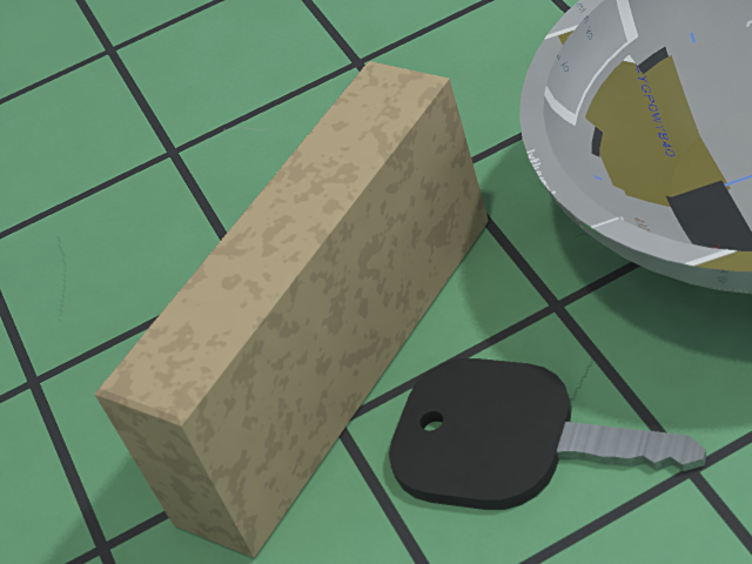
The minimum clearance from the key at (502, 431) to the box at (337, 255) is 8 millimeters.
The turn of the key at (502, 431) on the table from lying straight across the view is 19°.
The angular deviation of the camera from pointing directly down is 45°.
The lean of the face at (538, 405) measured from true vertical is 90°.
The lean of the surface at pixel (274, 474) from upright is 0°.
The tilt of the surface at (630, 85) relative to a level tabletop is 48°.
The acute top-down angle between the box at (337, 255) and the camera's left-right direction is 58°.
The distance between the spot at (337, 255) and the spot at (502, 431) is 39 millimeters.
